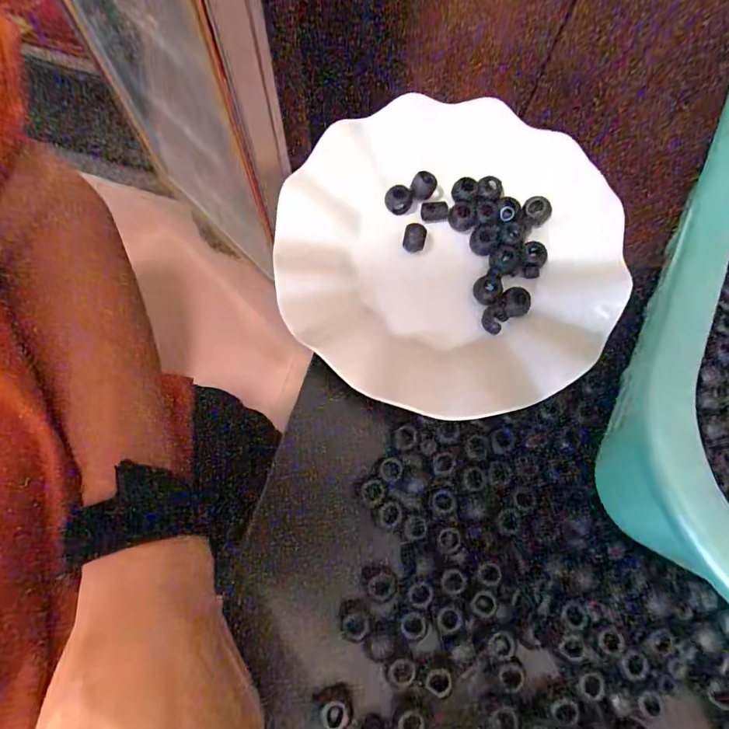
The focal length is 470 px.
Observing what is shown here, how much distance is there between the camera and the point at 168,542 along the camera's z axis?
0.196m

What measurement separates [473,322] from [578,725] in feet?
0.620

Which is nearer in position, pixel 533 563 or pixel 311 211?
pixel 533 563

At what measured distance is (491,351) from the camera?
0.808 feet

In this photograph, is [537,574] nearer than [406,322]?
Yes

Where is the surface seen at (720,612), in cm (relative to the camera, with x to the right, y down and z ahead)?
(16.3, 11.3, 21.3)

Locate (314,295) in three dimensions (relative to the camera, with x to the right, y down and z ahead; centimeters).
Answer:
(-2.7, -3.6, 24.6)

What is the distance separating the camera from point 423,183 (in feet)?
0.879

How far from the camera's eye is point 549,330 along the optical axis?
0.810 feet

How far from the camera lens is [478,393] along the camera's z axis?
23.1 centimetres

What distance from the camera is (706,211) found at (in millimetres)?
159

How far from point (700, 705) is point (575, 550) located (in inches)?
3.21

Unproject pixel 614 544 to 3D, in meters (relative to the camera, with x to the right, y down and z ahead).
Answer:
(0.117, 0.084, 0.218)

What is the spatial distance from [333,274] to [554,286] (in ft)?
0.402

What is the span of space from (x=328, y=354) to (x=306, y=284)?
4.2cm

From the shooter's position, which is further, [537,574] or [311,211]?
[311,211]

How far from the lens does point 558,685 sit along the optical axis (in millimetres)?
204

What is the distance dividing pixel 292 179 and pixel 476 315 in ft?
0.408

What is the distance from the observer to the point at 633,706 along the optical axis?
203 mm

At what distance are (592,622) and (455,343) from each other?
0.145 m

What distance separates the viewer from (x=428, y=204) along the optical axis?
0.272 meters
